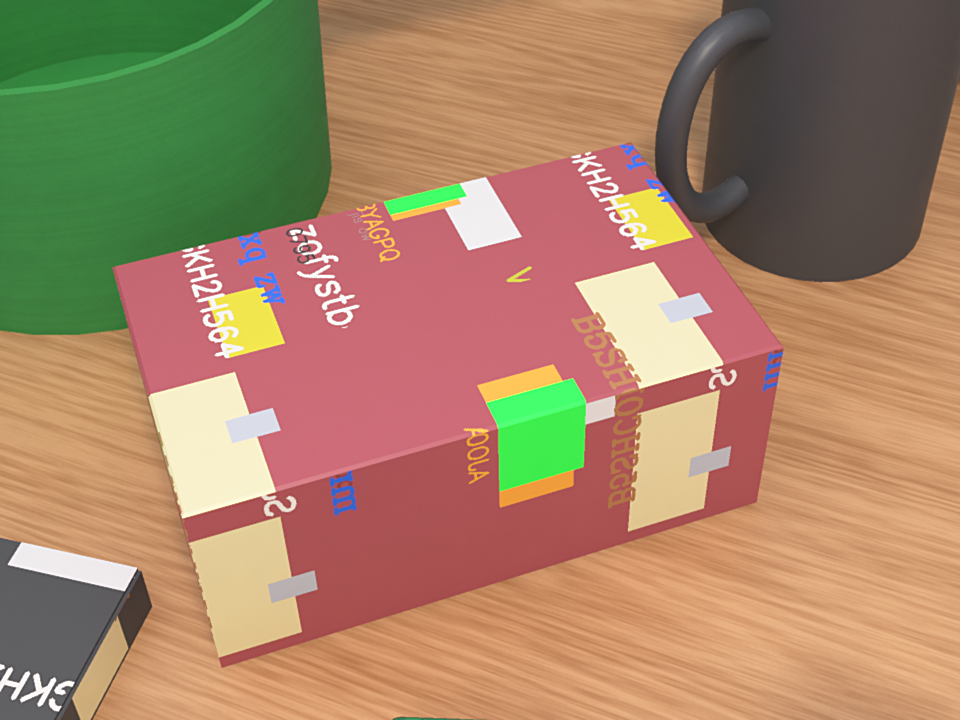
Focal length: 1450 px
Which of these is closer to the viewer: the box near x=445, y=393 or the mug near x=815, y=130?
The box
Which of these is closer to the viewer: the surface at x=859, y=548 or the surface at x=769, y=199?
The surface at x=859, y=548
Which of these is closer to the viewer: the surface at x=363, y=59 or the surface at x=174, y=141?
The surface at x=174, y=141
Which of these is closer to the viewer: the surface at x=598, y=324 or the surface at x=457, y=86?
The surface at x=598, y=324
